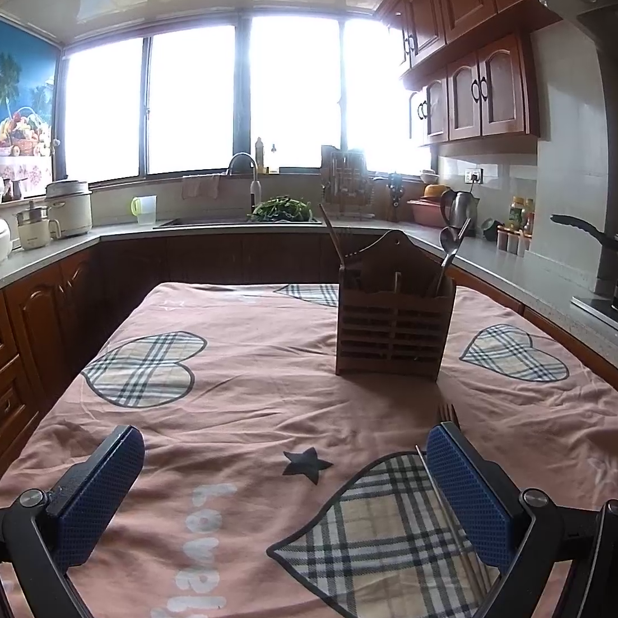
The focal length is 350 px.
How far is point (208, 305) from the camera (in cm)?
68.4
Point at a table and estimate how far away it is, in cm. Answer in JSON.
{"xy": [243, 407], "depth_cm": 37.9}
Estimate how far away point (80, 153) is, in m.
1.959
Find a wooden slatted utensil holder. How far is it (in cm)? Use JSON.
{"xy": [393, 325], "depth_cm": 41.4}
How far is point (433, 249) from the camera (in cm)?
114.3
